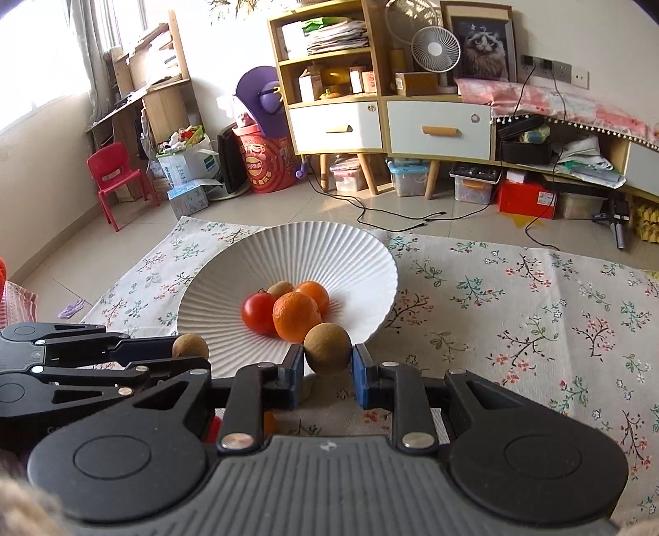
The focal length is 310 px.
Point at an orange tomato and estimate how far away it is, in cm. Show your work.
Position in the image: (312, 289)
Opposite edges: (301, 282), (328, 305)
Size in the image = √((328 − 301)² + (305 − 282)²) = 35 px
Real size ≈ 3.2 cm
Distance = focal length × real size ÷ size in the image = 310 × 3.2 ÷ 35 = 28.3 cm
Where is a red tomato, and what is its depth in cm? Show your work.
Position in the image: (257, 308)
Opposite edges: (258, 292), (258, 332)
Size in the image = 332 − 292 = 40 px
Real size ≈ 3.7 cm
Distance = focal length × real size ÷ size in the image = 310 × 3.7 ÷ 40 = 28.7 cm
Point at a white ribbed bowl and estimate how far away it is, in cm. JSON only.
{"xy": [346, 259], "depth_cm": 31.1}
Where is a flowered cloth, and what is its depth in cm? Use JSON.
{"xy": [561, 328], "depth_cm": 21.9}
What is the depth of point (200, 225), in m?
0.501
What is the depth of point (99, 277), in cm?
114.5
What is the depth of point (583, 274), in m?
0.258
